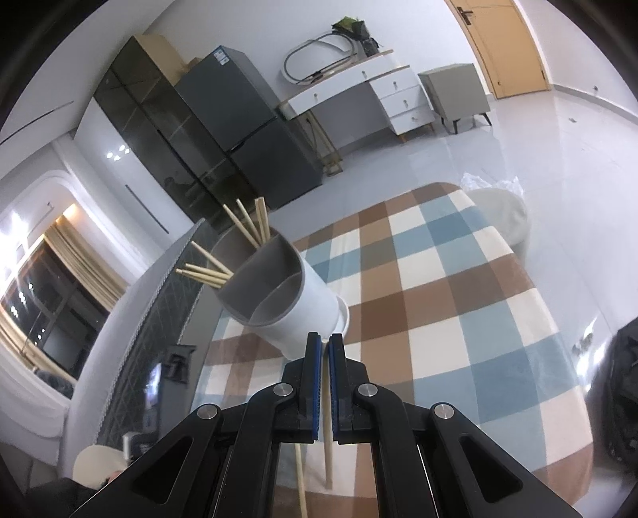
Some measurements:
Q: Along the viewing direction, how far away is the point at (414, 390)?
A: about 0.225m
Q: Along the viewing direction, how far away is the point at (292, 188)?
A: about 1.842m
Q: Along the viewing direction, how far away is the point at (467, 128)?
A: about 1.311m
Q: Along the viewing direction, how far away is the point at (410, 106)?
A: about 1.374m
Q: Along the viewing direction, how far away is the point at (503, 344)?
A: about 0.199m
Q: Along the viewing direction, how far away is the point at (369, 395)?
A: about 0.076m
